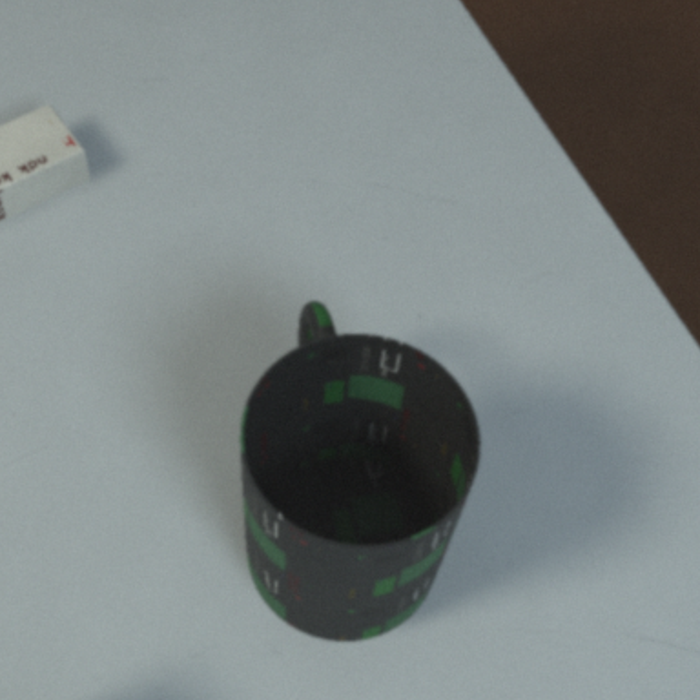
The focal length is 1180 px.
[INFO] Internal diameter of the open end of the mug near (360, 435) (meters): 0.088 metres
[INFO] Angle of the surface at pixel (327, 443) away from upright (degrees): 1°
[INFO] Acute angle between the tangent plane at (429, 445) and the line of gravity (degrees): 1°
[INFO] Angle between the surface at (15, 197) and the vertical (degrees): 0°
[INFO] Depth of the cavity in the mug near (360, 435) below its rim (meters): 0.106 metres
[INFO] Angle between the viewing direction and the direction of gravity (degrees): 32°
